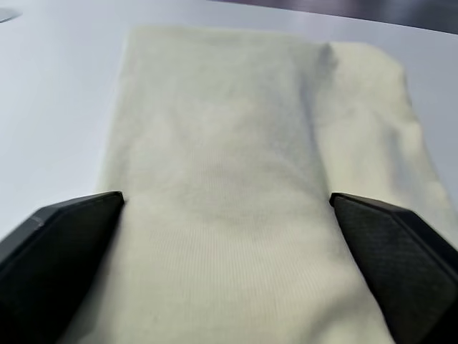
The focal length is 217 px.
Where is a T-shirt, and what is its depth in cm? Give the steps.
Pixel: (222, 144)
Opposite edges: (105, 185), (442, 185)
Size in the image = 442 - 105 = 337 px
Real size ≈ 17.6 cm
Distance from the camera = focal length · real size / size in the image = 217 · 17.6 / 337 = 11.3 cm
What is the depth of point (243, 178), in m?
0.095
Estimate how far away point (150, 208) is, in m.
0.090
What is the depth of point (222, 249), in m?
0.078
